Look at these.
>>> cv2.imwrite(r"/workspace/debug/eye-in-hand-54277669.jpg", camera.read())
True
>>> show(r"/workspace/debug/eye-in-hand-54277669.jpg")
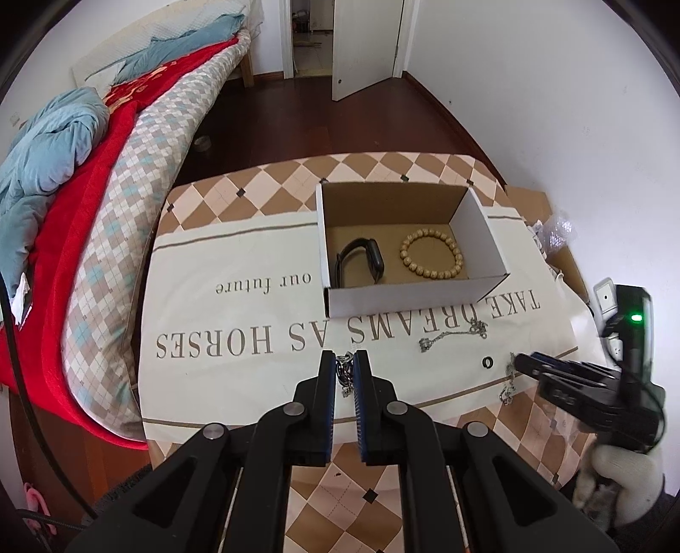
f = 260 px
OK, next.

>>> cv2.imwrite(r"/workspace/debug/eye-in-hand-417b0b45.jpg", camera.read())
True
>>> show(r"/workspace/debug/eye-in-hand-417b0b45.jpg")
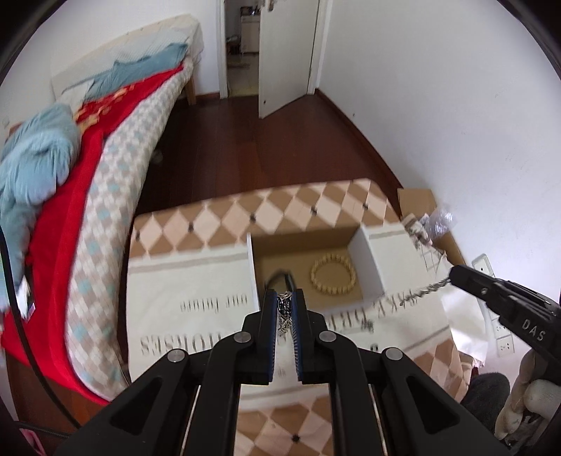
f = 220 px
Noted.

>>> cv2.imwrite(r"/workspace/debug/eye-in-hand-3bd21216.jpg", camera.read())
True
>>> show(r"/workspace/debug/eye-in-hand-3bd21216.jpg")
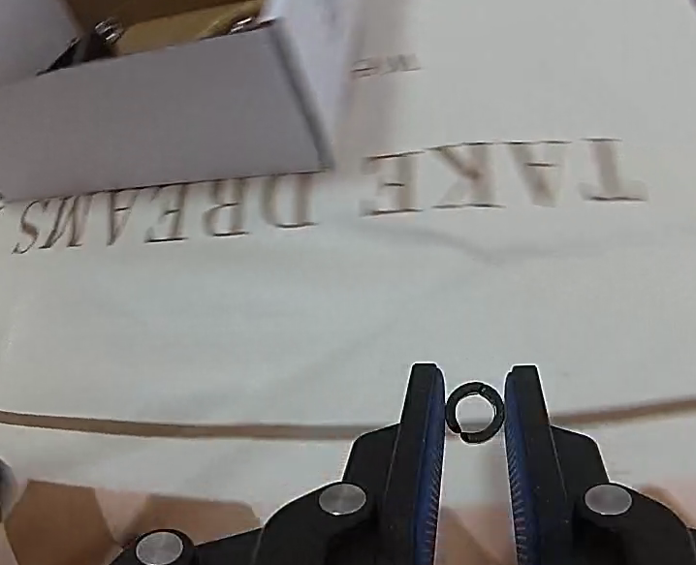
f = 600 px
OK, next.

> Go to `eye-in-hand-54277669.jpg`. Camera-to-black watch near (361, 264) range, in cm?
29.5 cm
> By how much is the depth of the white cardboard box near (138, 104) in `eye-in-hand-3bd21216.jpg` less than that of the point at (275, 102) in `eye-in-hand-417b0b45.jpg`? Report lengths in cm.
127.7 cm
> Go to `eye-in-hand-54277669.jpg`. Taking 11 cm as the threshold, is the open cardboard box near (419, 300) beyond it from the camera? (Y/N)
Y
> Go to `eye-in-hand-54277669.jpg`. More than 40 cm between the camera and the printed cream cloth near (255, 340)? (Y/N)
N
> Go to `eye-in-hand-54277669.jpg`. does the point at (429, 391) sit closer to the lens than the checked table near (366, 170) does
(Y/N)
Y
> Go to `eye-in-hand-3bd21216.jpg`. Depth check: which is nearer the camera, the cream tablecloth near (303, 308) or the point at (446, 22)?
the cream tablecloth near (303, 308)
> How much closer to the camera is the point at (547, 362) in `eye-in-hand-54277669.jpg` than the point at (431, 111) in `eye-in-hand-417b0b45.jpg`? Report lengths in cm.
48.9 cm
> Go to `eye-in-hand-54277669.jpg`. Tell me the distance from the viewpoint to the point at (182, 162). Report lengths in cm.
46.7 cm
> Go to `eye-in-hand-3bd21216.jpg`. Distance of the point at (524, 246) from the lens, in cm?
18.9 cm
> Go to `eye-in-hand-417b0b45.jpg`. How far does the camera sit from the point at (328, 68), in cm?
147.9 cm
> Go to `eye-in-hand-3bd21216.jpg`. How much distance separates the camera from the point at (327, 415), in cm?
18.1 cm
